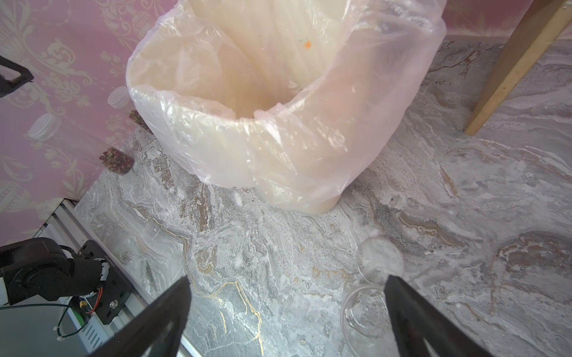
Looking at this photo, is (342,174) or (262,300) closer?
(342,174)

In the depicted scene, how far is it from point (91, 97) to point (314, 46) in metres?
0.655

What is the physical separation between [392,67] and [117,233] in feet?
1.991

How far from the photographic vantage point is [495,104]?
276mm

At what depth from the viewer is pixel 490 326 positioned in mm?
243

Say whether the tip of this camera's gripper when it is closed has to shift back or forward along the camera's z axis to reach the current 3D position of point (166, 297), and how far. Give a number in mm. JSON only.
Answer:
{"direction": "back", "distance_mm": 17}

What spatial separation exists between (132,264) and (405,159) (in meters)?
0.575

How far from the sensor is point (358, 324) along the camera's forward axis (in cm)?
27.9

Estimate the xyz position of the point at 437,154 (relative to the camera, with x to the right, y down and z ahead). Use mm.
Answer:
(256, -33, 339)

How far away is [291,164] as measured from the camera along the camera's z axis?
4.68 inches

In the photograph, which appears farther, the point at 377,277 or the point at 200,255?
the point at 200,255

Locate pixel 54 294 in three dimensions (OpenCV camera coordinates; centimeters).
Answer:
(-39.9, 19.2, 34.5)

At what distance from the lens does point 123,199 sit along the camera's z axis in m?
0.509

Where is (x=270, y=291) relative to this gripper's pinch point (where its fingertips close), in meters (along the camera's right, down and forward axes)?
(-0.027, 0.126, 0.233)

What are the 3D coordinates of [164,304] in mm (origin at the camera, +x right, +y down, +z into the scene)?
(-46, 46, 76)

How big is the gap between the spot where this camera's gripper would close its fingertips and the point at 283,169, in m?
0.061

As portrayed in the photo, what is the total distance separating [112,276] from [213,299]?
244 millimetres

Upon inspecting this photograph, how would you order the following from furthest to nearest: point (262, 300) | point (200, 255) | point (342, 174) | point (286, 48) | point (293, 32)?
point (200, 255), point (262, 300), point (286, 48), point (293, 32), point (342, 174)

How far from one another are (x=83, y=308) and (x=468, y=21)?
95.1cm

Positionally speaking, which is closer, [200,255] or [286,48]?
[286,48]

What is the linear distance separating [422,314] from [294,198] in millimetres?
90

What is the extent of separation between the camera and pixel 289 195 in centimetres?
14.3

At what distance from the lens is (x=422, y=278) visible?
0.918 feet

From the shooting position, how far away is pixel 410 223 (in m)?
0.311

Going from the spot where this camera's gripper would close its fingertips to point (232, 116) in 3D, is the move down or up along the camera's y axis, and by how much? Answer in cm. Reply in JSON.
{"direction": "up", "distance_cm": 8.6}

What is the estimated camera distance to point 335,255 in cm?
32.2

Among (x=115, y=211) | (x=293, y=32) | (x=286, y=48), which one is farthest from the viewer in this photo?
(x=115, y=211)
